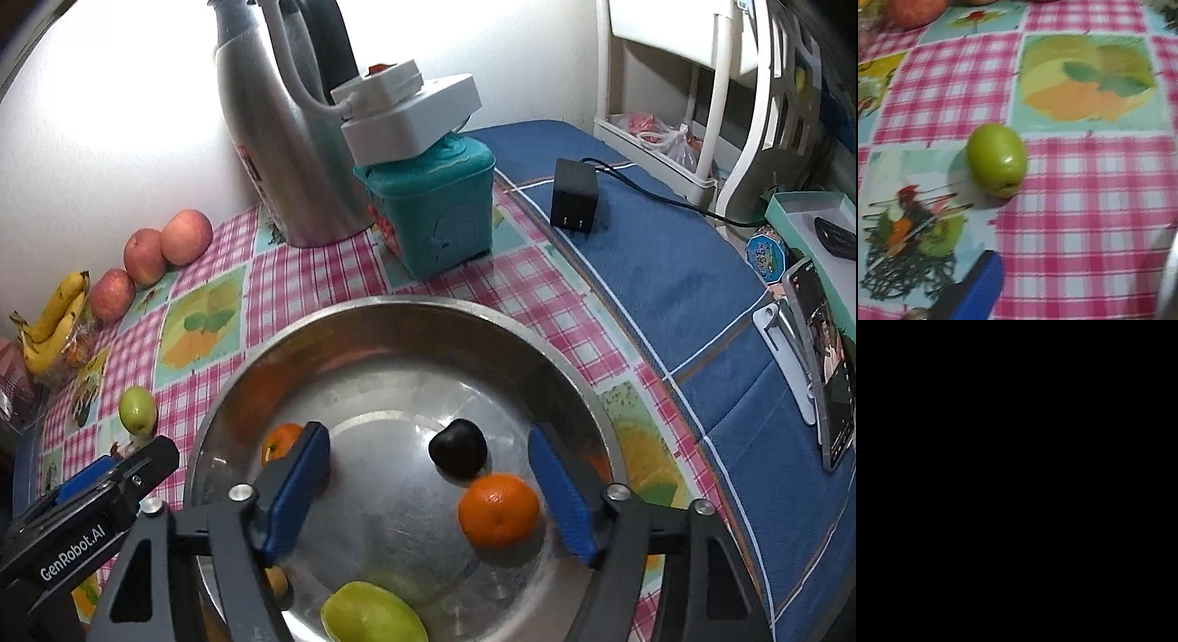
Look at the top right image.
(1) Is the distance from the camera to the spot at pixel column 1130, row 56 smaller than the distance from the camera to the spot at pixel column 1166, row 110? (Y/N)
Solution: N
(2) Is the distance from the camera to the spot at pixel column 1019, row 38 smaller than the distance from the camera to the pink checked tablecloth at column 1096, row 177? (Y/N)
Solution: N
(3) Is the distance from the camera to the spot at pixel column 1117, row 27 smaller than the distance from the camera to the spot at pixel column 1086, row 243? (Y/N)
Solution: N
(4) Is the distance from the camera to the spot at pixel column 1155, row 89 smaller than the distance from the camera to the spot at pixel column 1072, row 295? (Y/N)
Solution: N
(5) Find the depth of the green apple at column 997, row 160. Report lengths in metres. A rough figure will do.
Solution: 0.17 m
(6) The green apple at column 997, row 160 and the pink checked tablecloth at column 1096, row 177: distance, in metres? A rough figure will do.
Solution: 0.07 m
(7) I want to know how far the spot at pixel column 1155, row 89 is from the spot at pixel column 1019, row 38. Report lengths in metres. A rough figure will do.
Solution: 0.14 m
